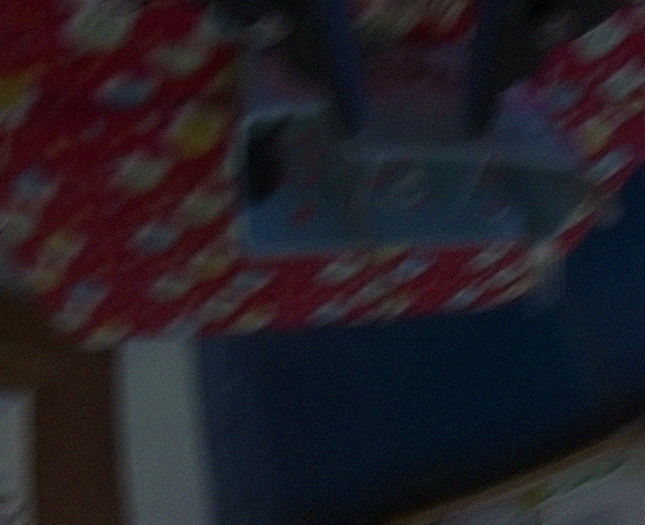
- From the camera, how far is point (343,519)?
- Point (343,519) sits about 99.4 cm away.
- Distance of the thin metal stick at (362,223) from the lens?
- Somewhere near 24.9 cm.
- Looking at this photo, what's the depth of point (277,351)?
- The camera is 133.7 cm from point (277,351).
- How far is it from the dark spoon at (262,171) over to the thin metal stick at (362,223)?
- Best guess: 6.1 cm.
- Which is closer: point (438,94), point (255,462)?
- point (438,94)
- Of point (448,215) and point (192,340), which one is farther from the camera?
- That's point (192,340).
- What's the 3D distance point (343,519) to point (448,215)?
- Close to 94.0 cm.
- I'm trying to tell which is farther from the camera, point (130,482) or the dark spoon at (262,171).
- That would be point (130,482).
